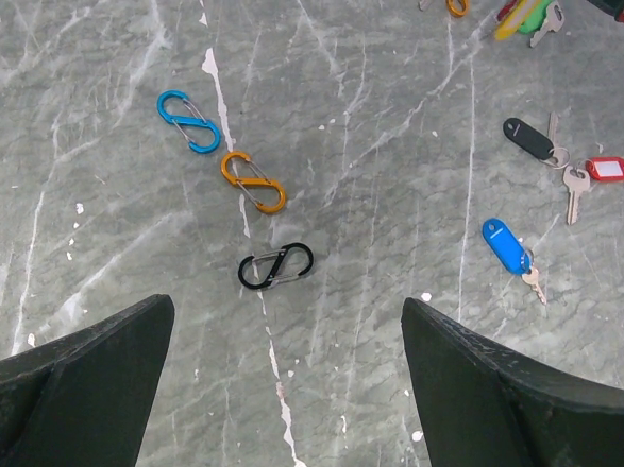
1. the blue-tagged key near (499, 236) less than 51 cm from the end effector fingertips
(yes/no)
yes
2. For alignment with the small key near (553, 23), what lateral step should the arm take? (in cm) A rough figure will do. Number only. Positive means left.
-22
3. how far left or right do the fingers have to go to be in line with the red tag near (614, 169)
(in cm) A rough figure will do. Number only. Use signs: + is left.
-27
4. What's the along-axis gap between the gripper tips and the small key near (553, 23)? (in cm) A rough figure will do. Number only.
33
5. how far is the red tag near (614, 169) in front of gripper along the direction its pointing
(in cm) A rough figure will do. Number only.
21
